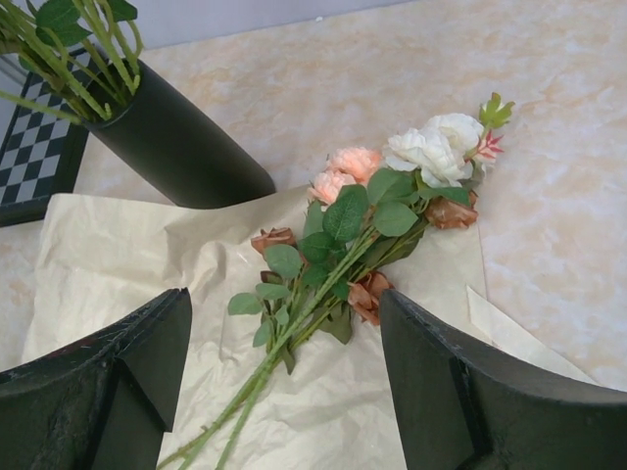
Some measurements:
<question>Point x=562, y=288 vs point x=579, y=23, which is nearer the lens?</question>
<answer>point x=562, y=288</answer>
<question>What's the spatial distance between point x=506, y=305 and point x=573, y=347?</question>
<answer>roughly 5.7 centimetres</answer>
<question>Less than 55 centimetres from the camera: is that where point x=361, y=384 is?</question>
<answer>yes</answer>
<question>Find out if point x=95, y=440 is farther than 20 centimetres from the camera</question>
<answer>no</answer>
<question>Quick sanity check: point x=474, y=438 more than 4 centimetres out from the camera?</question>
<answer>yes</answer>
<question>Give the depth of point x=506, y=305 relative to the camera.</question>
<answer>roughly 37.0 centimetres</answer>
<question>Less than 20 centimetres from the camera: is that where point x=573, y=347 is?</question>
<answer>no</answer>
